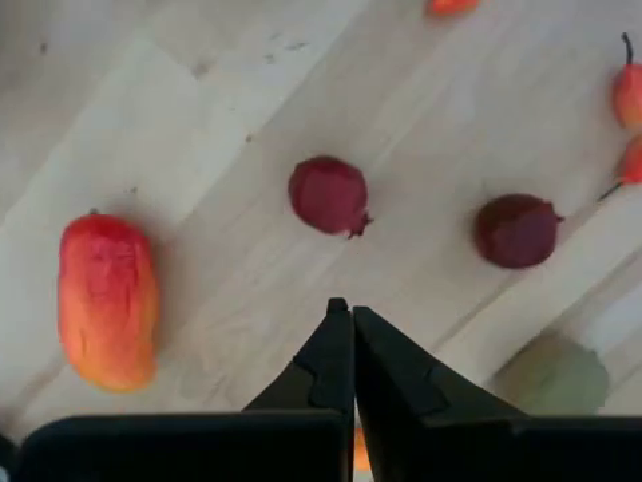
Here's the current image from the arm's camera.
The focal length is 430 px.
Does the orange-red mango near (107,297) lie beyond 14 cm of the camera?
[1] Yes
[2] No
Answer:
[1] Yes
Does the spot at pixel (635,380) lie beyond 57 cm of the camera?
[1] Yes
[2] No
Answer:
[2] No
Does the dark red fruit near (331,194) lie beyond 51 cm of the camera?
[1] Yes
[2] No
Answer:
[2] No
